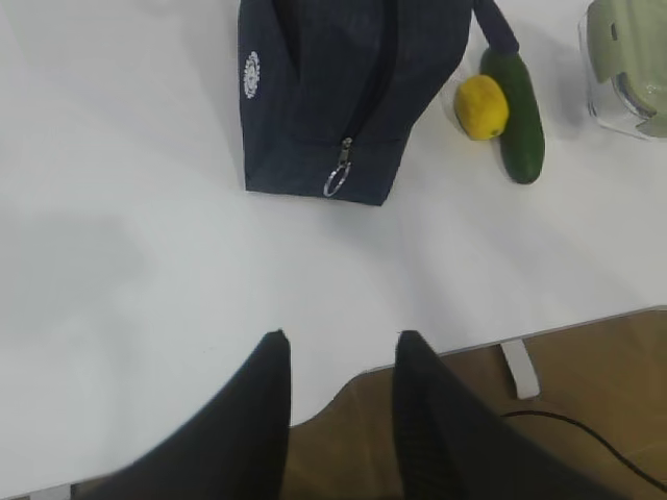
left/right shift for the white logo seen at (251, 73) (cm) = 7.4 to the left
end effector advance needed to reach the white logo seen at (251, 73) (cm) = 35.1
